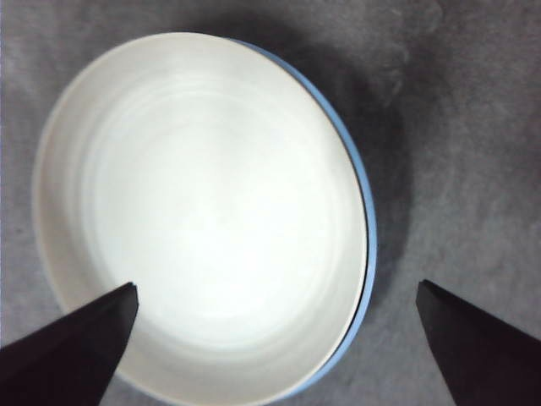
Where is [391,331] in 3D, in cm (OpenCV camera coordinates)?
(6.0, 6.8, 20.1)

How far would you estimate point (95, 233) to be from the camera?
26.5 centimetres

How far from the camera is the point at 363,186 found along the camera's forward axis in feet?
0.56

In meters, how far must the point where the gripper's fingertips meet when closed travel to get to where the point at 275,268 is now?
0.10

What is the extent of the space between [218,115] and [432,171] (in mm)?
120

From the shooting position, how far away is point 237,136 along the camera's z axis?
21.9 centimetres

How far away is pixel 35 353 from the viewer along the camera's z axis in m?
0.08

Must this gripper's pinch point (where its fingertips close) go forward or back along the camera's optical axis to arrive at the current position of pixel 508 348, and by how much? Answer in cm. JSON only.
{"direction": "back", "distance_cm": 4.2}

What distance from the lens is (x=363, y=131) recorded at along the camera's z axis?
0.19m

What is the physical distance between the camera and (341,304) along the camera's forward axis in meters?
0.19

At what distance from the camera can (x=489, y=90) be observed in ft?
0.55

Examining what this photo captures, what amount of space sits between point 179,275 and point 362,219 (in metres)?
0.14

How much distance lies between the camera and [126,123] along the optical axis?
0.794 ft

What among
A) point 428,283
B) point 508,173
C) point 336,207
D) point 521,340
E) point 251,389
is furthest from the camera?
point 251,389

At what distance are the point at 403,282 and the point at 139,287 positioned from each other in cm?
17.5

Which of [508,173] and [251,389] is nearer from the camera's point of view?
[508,173]

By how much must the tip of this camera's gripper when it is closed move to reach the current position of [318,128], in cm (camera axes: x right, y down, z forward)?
(1.9, -6.5, 6.3)

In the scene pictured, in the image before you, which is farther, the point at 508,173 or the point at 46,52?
the point at 46,52

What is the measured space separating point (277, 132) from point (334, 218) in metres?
0.06

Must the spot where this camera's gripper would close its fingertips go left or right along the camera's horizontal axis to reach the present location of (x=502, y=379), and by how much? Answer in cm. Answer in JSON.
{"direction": "right", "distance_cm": 4.8}

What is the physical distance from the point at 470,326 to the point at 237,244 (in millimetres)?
154

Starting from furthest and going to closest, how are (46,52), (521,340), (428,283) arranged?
(46,52), (428,283), (521,340)

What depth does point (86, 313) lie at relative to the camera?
3.91 inches

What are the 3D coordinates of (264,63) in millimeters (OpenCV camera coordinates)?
(-6, -67, 186)

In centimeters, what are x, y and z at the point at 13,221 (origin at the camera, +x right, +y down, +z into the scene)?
(-22.9, 1.7, 33.3)

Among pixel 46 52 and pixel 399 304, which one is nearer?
pixel 399 304

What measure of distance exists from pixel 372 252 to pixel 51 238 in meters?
0.21
